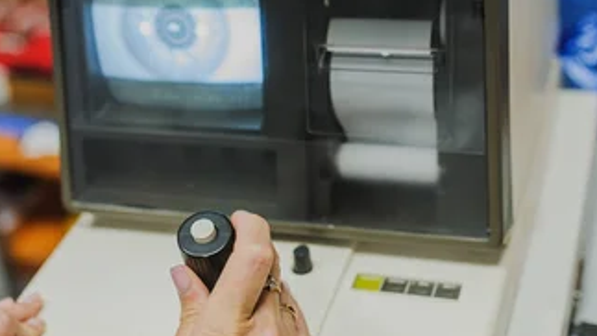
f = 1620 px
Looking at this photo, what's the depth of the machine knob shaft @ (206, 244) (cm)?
around 93.4 cm
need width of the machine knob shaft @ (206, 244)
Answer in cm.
around 3.2 cm
